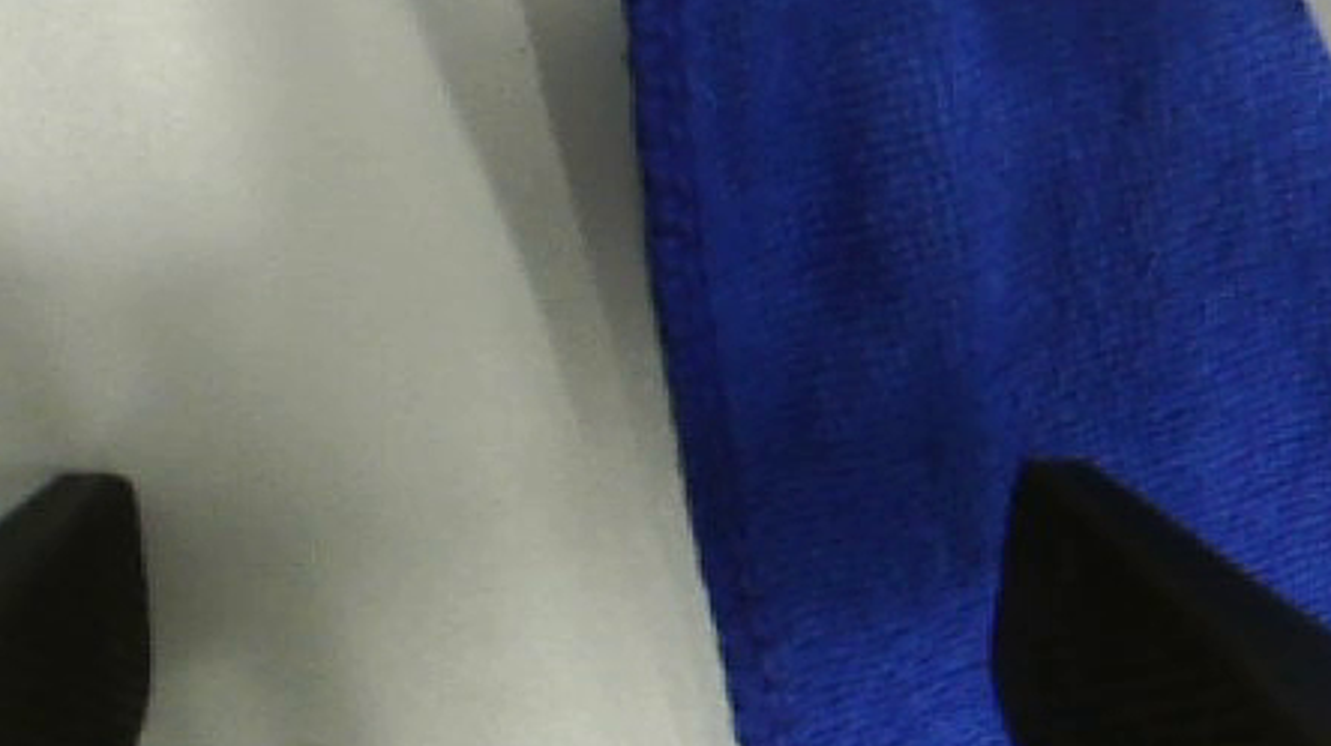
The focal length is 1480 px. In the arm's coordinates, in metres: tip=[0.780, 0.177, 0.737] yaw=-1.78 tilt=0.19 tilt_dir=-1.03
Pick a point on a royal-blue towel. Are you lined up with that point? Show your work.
Royal-blue towel: at (1023, 175)
Where the gripper would land: (543, 504)
Offset right in the image ≈ 0.043 m
Offset up in the image ≈ 0.030 m
Image right, in the arm's axes = (cos(yaw), sin(yaw)) = (cos(-1.78), sin(-1.78)) = (-0.208, -0.978)
Image up, in the arm's axes = (-sin(yaw), cos(yaw)) = (0.978, -0.208)
Move = offset right · image right + offset up · image up = 0.043 · (-0.208, -0.978) + 0.030 · (0.978, -0.208) = (0.020, -0.048) m
Target = tip + move = (0.780, 0.177) + (0.020, -0.048) = (0.800, 0.129) m
Length of the move = √(0.020² + (-0.048)²) = 0.052 m
Lined up (within 0.02 m)? 0.052 ≥ 0.02, so no
